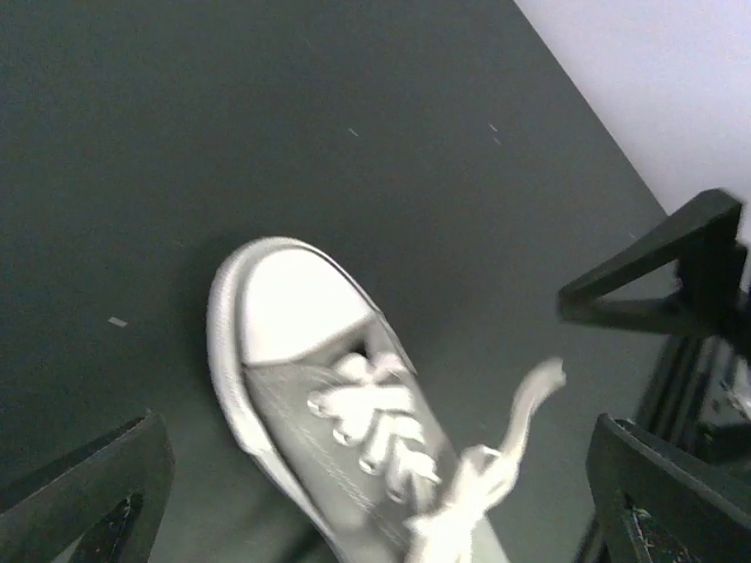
Seen from the camera, the shoe at [313, 375] lies at a depth of 7.4 inches.
To reach the shoe at [313, 375], the hand has to go left.
